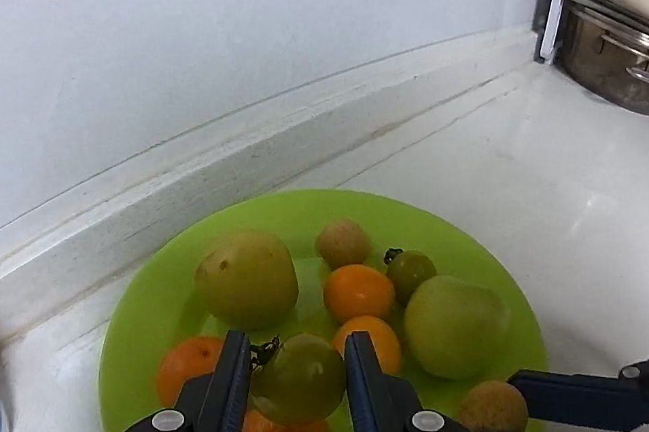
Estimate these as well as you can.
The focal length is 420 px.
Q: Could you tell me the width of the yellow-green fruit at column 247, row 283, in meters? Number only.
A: 0.046
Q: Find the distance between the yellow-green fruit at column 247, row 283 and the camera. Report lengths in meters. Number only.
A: 0.187
